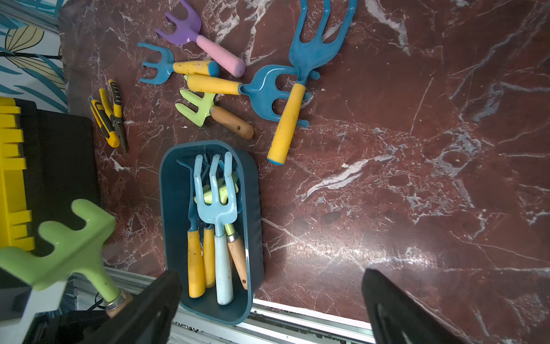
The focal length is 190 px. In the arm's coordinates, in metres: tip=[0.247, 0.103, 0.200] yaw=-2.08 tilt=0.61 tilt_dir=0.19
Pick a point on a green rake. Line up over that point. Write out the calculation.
Green rake: pixel (59, 238)
Where the gripper would land: (327, 207)
Error right in the picture: about -0.234 m
Error up in the picture: about -0.017 m
Picture right, in the arm's axes = (cos(yaw), sin(yaw)) = (cos(-2.08), sin(-2.08)) = (-0.487, -0.873)
Picture up, in the arm's axes = (-sin(yaw), cos(yaw)) = (0.873, -0.487)
Move = error right * picture right + error up * picture up = -0.234 * (-0.487, -0.873) + (-0.017) * (0.873, -0.487) = (0.099, 0.213) m
New position = tip + move = (0.247, 0.103) + (0.099, 0.213) = (0.346, 0.316) m
Length of the move = sqrt(0.099^2 + 0.213^2) = 0.235 m
Already lined up (within 0.02 m)? 0.235 >= 0.02, so no
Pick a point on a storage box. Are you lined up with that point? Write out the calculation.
Storage box: pixel (255, 208)
Where the gripper would land: (327, 207)
Error right in the picture: about -0.097 m
Error up in the picture: about -0.005 m
Picture right, in the arm's axes = (cos(yaw), sin(yaw)) = (cos(-2.08), sin(-2.08)) = (-0.487, -0.873)
Picture up, in the arm's axes = (-sin(yaw), cos(yaw)) = (0.873, -0.487)
Move = error right * picture right + error up * picture up = -0.097 * (-0.487, -0.873) + (-0.005) * (0.873, -0.487) = (0.043, 0.087) m
New position = tip + move = (0.247, 0.103) + (0.043, 0.087) = (0.290, 0.190) m
Length of the move = sqrt(0.043^2 + 0.087^2) = 0.097 m
Lined up (within 0.02 m)? 0.097 >= 0.02, so no
